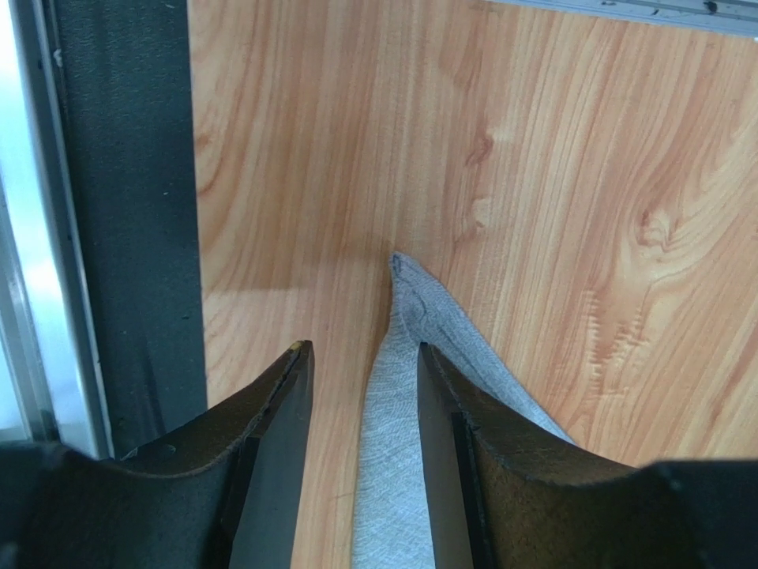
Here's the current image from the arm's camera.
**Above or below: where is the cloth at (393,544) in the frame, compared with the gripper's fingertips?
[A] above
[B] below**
[B] below

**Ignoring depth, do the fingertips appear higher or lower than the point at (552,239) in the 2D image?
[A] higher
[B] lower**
[B] lower

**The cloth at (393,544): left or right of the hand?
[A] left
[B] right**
[B] right

